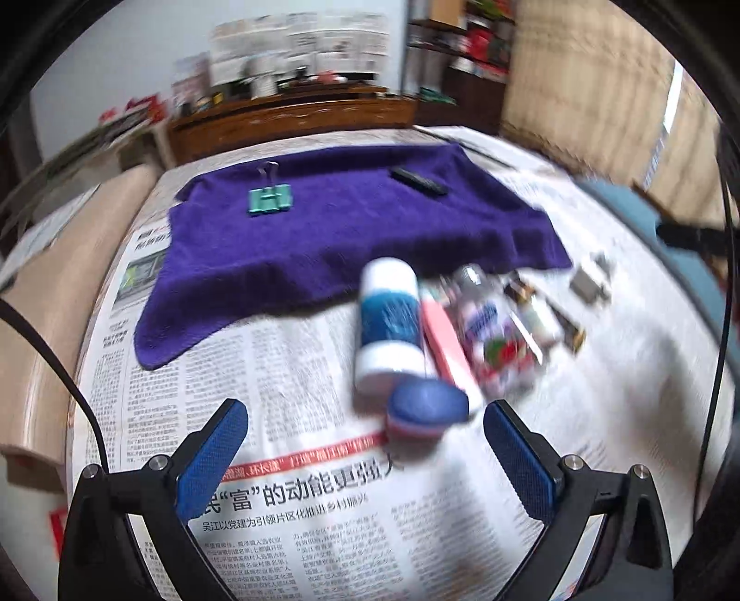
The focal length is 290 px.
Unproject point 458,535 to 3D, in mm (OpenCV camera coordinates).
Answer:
(45, 104, 105)

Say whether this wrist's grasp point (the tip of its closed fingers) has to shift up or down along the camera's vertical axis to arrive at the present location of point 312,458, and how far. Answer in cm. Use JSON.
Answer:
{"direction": "down", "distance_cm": 3.4}

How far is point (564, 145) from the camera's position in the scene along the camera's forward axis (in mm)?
1665

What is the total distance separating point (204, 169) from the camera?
1.241 feet

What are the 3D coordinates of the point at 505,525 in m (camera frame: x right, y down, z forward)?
(0.072, 0.105, 0.106)

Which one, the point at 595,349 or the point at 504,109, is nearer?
the point at 595,349

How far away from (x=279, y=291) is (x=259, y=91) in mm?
2015

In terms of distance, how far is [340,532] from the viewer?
10.7 cm

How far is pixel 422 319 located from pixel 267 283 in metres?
0.101

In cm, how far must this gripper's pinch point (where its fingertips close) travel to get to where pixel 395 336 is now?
3.2

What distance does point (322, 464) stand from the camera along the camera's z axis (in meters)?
0.128

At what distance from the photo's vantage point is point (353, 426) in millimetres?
142

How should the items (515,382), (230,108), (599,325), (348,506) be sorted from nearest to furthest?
(348,506)
(515,382)
(599,325)
(230,108)

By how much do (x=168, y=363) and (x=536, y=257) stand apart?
30.7 cm

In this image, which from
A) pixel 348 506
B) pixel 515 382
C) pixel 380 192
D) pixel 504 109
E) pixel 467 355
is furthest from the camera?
pixel 504 109

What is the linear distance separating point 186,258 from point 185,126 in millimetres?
2021

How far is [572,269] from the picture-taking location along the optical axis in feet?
0.774

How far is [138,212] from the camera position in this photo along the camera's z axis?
29.9 cm

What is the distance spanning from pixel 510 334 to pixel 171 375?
0.683 feet

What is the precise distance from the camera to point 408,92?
1.906 meters

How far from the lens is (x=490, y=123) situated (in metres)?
2.090

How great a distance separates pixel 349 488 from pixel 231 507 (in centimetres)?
6.2

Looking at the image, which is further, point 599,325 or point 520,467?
point 599,325

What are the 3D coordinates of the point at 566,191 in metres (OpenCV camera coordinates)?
(0.368, -0.241, 0.387)

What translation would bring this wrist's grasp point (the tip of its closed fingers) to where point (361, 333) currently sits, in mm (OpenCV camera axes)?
(-2, -29, 17)

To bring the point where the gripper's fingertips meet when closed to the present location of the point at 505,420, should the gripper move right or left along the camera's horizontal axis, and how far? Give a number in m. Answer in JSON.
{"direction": "right", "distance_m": 0.051}

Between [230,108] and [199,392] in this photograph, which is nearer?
[199,392]
